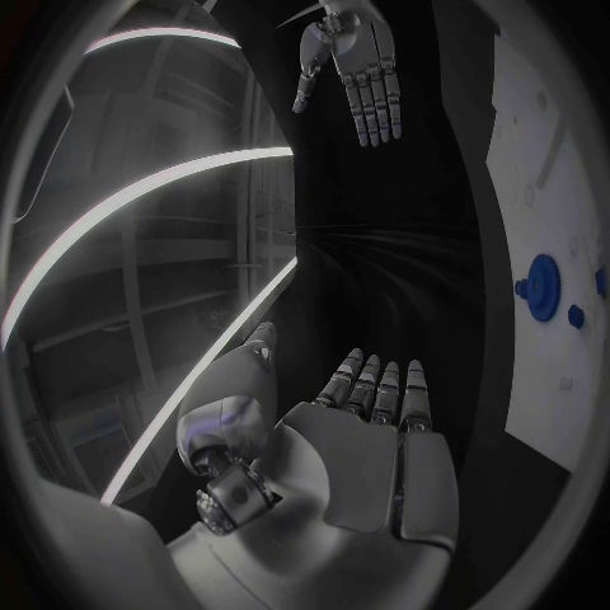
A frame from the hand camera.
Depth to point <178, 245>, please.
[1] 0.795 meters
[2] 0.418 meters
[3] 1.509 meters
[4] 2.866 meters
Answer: 3
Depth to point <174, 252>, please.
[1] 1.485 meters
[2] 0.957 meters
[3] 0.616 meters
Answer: 1
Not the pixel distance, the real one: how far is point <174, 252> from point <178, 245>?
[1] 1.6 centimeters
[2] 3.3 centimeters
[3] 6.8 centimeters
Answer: 3
